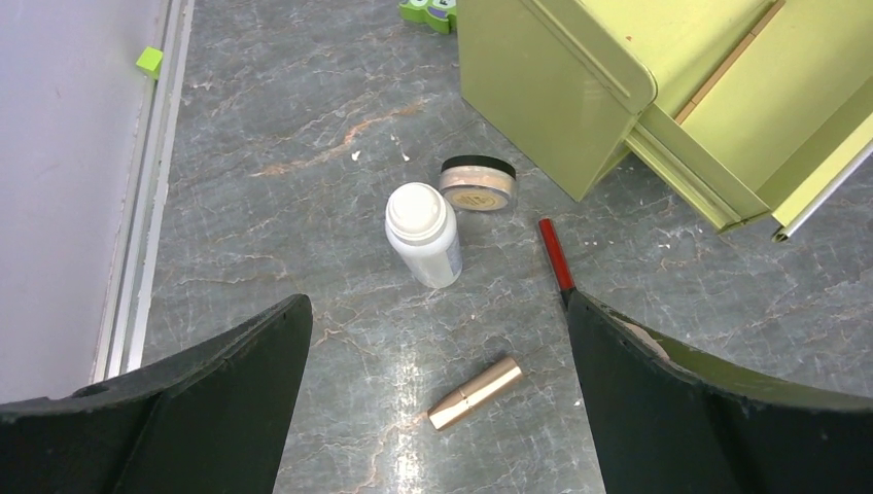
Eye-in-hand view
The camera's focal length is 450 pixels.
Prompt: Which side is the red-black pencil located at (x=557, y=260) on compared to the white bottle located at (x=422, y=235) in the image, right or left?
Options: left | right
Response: right

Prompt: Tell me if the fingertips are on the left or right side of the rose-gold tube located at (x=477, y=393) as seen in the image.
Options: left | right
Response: left

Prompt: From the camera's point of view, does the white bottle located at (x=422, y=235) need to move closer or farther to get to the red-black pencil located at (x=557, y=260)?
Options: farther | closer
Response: farther

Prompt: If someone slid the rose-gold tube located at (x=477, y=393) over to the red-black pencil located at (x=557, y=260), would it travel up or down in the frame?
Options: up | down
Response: up

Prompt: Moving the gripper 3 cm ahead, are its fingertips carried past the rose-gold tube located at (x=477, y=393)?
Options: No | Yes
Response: No

